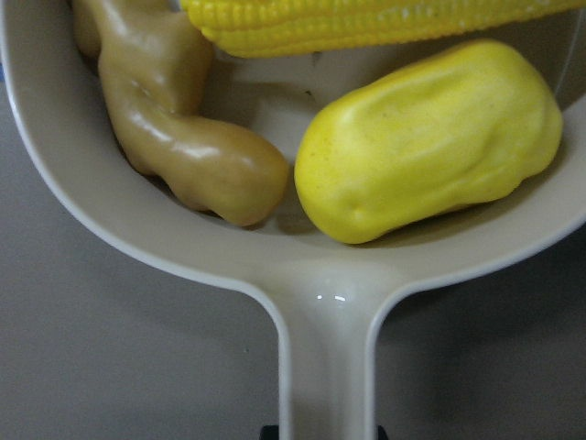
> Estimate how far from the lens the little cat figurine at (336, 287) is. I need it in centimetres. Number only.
little cat figurine not visible
